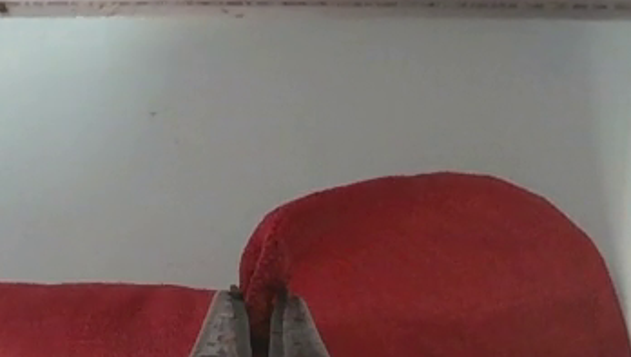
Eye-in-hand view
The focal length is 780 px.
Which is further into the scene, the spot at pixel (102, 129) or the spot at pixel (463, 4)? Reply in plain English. I'd go with the spot at pixel (102, 129).
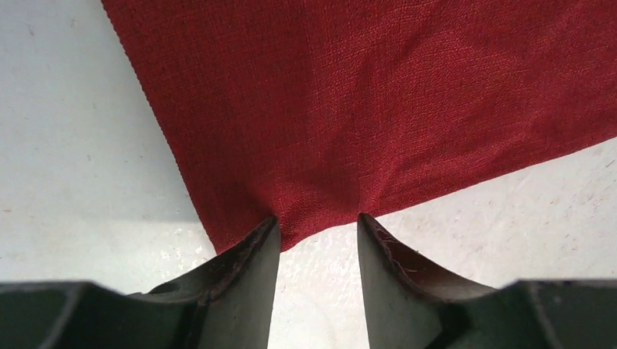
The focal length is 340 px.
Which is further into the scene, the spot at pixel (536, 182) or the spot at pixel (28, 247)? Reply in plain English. I'd go with the spot at pixel (536, 182).
